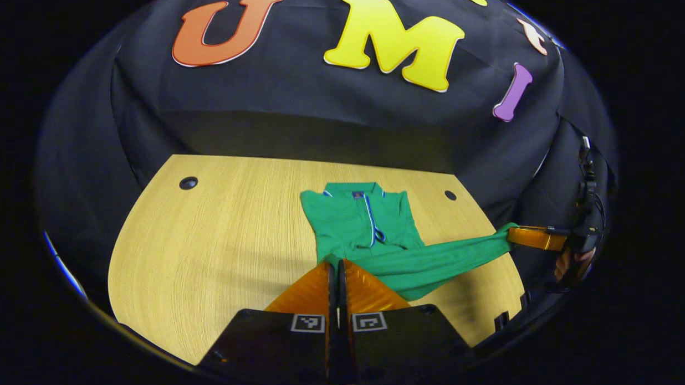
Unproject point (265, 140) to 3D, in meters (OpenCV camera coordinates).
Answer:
(-0.184, -0.140, 0.379)

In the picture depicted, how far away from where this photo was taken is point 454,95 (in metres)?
0.310

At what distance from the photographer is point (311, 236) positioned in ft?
0.964

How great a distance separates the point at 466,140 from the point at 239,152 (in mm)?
633

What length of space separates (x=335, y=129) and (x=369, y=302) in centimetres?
38.1

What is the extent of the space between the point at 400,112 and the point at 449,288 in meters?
0.452

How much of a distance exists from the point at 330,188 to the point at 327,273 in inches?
11.03

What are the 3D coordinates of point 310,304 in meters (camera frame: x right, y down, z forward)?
(-0.017, 0.069, 0.077)

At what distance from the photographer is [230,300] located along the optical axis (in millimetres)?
171

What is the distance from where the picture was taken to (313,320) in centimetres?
5.8

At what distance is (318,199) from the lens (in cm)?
35.3

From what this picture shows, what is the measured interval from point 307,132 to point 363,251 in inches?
12.20

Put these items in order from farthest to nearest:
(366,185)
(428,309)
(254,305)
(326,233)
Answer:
(366,185), (326,233), (254,305), (428,309)

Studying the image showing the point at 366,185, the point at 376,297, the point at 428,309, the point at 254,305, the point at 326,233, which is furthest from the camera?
the point at 366,185

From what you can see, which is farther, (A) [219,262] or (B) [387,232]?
(B) [387,232]

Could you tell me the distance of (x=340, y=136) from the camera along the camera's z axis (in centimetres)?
39.5

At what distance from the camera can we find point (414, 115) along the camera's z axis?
36.1 cm

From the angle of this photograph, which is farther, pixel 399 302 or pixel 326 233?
pixel 326 233

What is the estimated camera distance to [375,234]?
0.329 m

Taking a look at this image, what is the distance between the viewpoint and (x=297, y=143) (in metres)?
0.398

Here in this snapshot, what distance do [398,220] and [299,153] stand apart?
0.965 ft

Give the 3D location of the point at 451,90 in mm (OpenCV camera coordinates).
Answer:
(266, -284, 301)

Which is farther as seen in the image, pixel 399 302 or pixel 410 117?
pixel 410 117
